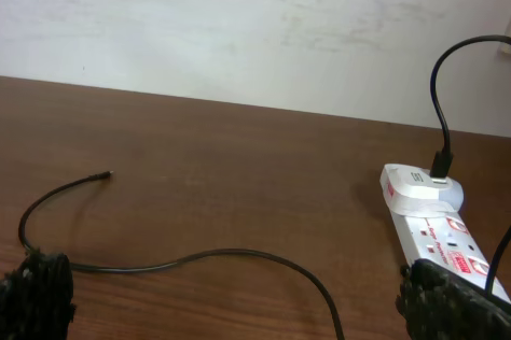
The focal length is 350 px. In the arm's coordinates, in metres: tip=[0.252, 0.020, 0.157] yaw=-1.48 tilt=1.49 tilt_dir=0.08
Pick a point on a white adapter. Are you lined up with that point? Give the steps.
White adapter: pixel (424, 199)
Where the gripper would land, going straight down: below the image
Offset right in the image ≈ 0.183 m
Offset up in the image ≈ 0.204 m
Image right, in the arm's axes = (cos(yaw), sin(yaw)) = (cos(-1.48), sin(-1.48)) = (0.091, -0.996)
Image up, in the arm's axes = (-sin(yaw), cos(yaw)) = (0.996, 0.091)
Move = offset right · image right + offset up · image up = 0.183 · (0.091, -0.996) + 0.204 · (0.996, 0.091) = (0.220, -0.164) m
Target = tip + move = (0.252, 0.020) + (0.220, -0.164) = (0.472, -0.144) m
Distance to move = √(0.220² + (-0.164)²) = 0.274 m
Lined up (within 0.02 m)? 0.274 ≥ 0.02, so no
